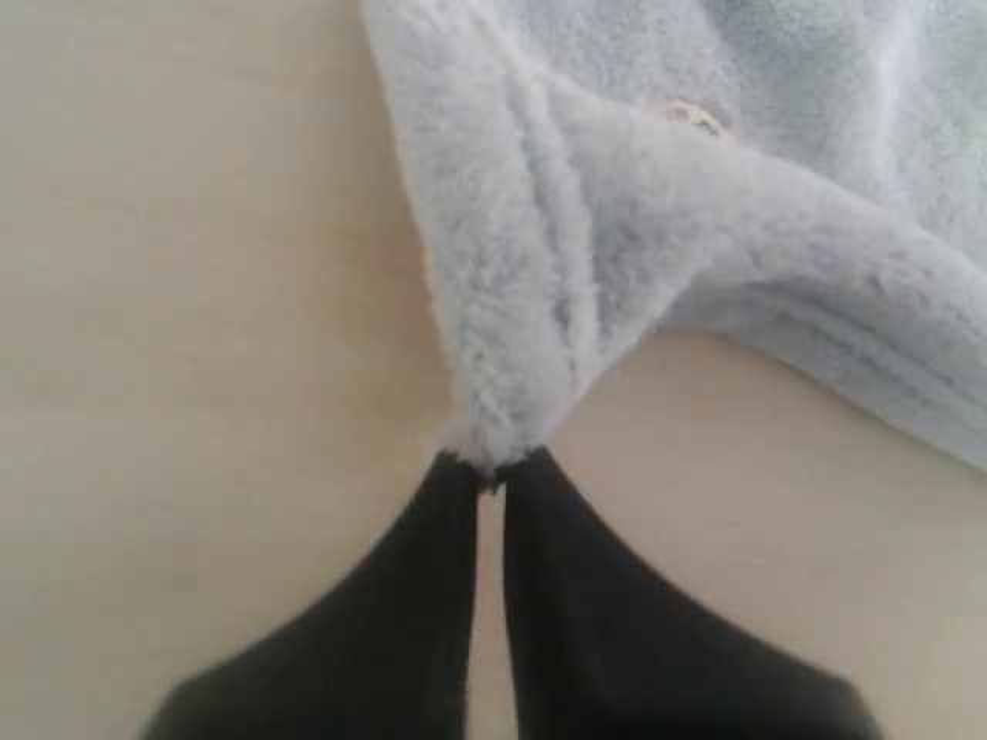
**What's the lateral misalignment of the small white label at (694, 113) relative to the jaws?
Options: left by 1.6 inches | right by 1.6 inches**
right by 1.6 inches

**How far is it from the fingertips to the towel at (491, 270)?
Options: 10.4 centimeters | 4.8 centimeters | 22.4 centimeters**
4.8 centimeters

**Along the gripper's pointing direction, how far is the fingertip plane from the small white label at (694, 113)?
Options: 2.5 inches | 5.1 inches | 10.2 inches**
2.5 inches

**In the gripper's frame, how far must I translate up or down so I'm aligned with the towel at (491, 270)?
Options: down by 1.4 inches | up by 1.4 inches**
up by 1.4 inches

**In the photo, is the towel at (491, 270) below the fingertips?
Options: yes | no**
no

